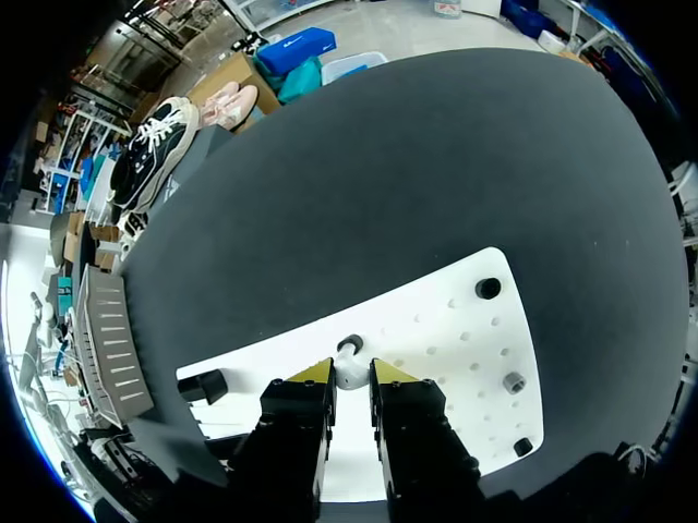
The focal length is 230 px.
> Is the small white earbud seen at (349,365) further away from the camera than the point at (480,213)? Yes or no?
no
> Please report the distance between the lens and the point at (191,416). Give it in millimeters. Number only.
176
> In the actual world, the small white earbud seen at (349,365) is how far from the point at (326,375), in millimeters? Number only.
11
